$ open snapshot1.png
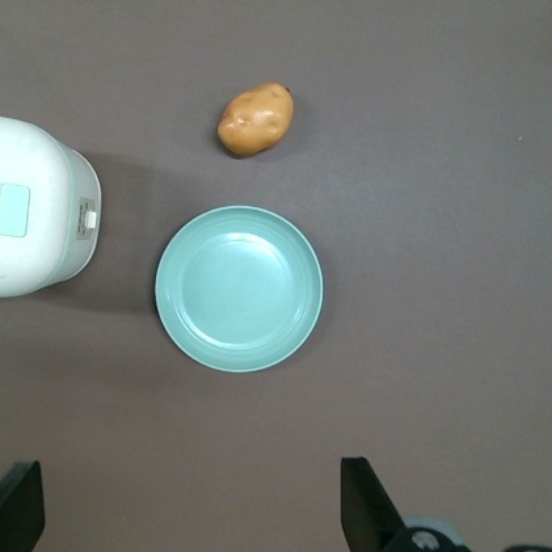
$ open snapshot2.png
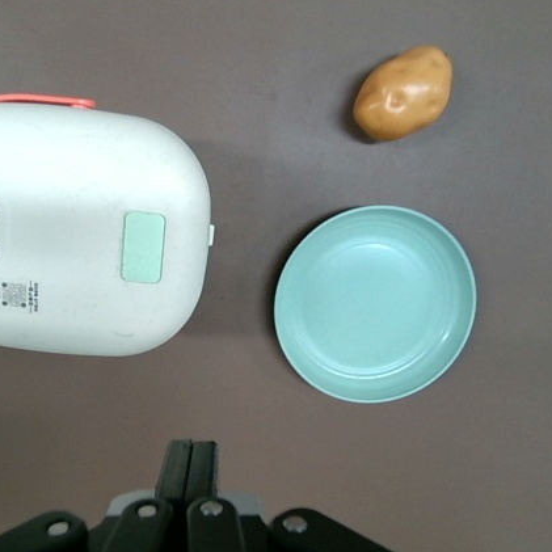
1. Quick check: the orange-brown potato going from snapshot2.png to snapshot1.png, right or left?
left
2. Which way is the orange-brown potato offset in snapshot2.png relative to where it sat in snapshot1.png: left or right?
right
